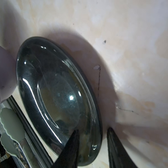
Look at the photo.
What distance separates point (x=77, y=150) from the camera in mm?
85
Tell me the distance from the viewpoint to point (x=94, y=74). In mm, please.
87
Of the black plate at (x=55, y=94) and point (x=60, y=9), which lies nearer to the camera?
point (x=60, y=9)
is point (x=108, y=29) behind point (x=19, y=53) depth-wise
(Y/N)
N
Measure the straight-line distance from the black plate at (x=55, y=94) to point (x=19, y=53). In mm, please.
68
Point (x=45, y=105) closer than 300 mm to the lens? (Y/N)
Y
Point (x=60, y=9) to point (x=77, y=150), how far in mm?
120
